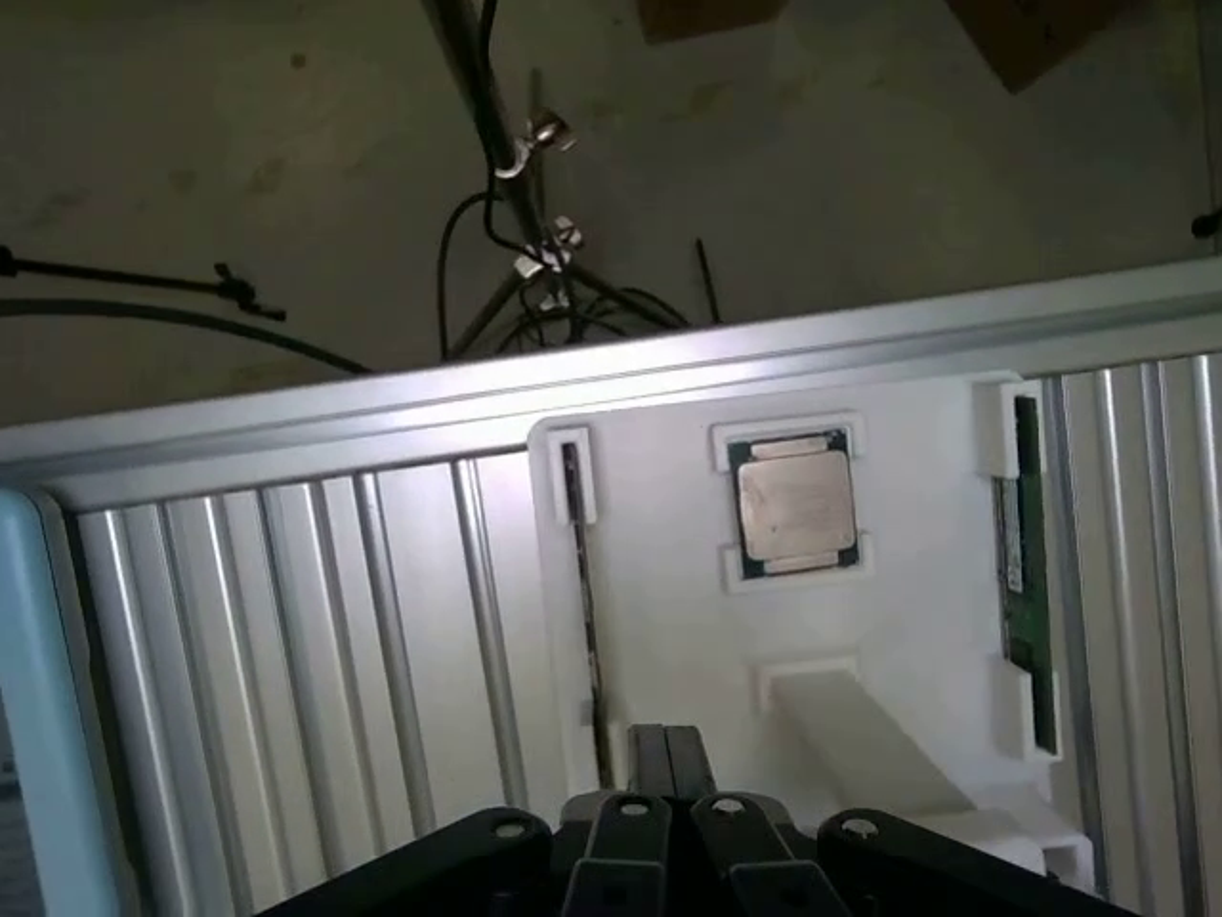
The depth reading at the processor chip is 28 centimeters.
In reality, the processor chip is 4 centimeters wide.
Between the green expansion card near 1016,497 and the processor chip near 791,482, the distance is 8 centimeters.
